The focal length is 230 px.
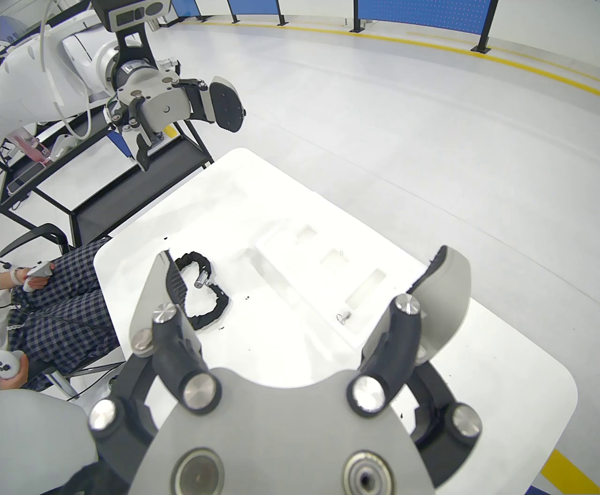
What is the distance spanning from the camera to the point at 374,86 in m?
1.82

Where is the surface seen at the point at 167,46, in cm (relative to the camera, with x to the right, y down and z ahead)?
(-205.0, -313.6, 347.2)

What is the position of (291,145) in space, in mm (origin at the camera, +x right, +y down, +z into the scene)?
(-6, -674, 1629)

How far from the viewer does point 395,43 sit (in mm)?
2148

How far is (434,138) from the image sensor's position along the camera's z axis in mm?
1405

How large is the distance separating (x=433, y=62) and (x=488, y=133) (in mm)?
1019

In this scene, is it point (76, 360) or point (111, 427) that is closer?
point (111, 427)

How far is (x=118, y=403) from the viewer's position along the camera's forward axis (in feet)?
0.21

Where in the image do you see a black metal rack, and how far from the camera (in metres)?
(131, 187), 1.065 metres

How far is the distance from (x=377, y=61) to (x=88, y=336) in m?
2.77

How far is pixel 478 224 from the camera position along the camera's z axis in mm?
1076

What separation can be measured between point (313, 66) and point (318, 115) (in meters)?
0.86

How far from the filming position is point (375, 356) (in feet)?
0.23

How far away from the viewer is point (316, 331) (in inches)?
17.16

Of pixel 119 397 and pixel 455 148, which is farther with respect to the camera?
pixel 455 148

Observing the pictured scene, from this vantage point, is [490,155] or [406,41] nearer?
[490,155]

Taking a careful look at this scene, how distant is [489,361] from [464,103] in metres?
1.88

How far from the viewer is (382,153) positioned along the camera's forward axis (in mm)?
1432
